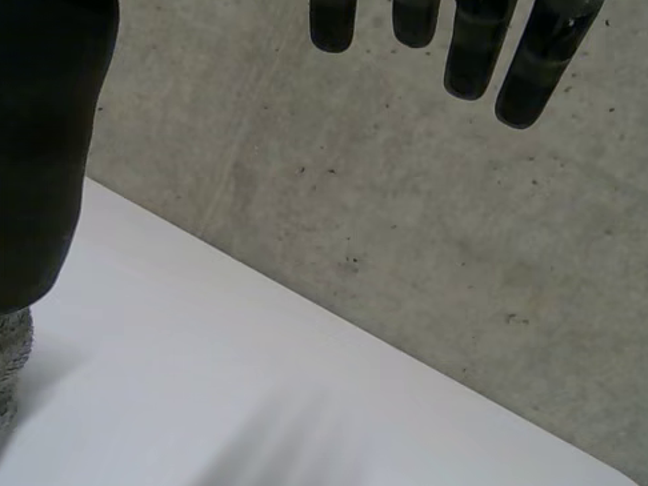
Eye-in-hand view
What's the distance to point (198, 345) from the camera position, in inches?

19.9 in.

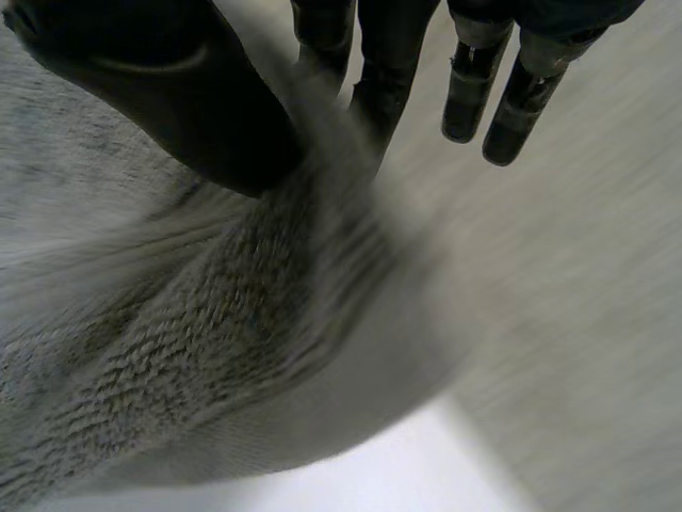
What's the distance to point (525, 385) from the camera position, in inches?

21.4 in.

